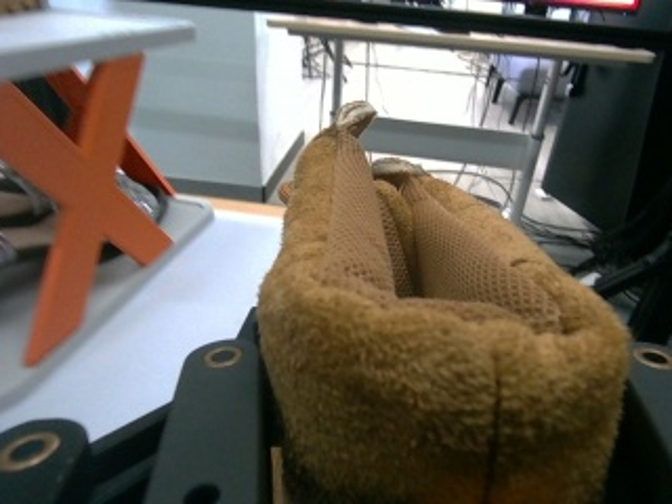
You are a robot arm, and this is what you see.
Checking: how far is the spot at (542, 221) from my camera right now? Approximately 179.3 cm.
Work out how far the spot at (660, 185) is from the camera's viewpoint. Approximately 122.6 cm.
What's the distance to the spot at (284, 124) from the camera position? Approximately 208.6 cm.
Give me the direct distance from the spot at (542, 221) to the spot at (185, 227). Approximately 169.0 cm.
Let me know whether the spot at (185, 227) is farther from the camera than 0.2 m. Yep.
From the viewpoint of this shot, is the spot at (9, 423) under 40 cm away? Yep.
